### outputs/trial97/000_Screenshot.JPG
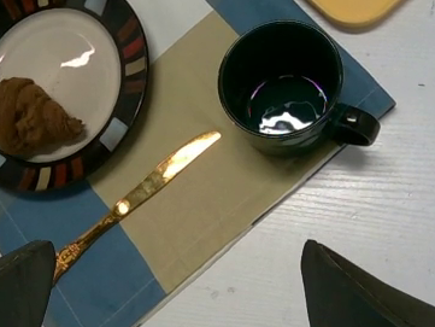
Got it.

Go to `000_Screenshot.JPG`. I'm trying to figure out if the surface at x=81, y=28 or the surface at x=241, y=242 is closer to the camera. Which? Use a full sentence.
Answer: Between the surface at x=81, y=28 and the surface at x=241, y=242, the lens is nearest to the surface at x=241, y=242.
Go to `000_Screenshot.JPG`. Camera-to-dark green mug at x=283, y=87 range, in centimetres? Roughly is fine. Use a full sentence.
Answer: As far as I can tell, the dark green mug at x=283, y=87 is 42cm from the camera.
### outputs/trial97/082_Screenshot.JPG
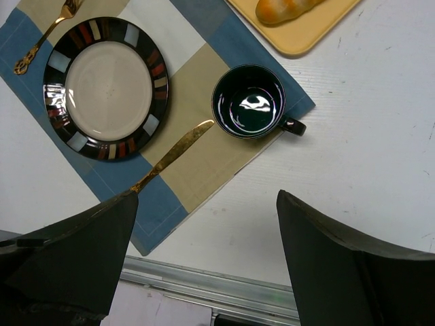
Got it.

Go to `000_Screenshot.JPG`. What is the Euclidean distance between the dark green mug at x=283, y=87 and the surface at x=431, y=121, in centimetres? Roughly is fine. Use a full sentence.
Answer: As the crow flies, the dark green mug at x=283, y=87 to the surface at x=431, y=121 is 13cm.
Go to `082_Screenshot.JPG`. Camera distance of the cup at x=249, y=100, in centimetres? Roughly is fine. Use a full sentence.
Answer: As far as I can tell, the cup at x=249, y=100 is 39cm from the camera.
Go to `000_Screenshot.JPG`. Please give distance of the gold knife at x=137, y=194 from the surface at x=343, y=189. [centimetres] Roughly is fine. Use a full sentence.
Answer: Between the gold knife at x=137, y=194 and the surface at x=343, y=189, the distance is 18cm.
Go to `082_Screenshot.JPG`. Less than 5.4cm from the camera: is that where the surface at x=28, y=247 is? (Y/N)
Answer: N
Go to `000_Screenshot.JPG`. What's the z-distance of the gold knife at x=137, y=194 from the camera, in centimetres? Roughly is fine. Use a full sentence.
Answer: The camera is separated from the gold knife at x=137, y=194 by 44cm.
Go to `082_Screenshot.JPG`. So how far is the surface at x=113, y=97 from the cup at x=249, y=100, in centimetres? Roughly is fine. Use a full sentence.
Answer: The Euclidean distance from the surface at x=113, y=97 to the cup at x=249, y=100 measures 22cm.
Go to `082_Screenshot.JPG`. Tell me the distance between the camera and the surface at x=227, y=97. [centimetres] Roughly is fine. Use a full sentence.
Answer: Looking through the camera, the surface at x=227, y=97 is about 37cm away.
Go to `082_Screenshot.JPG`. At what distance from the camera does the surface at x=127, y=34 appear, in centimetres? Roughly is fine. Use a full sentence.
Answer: The estimated depth of the surface at x=127, y=34 from the camera is 41cm.
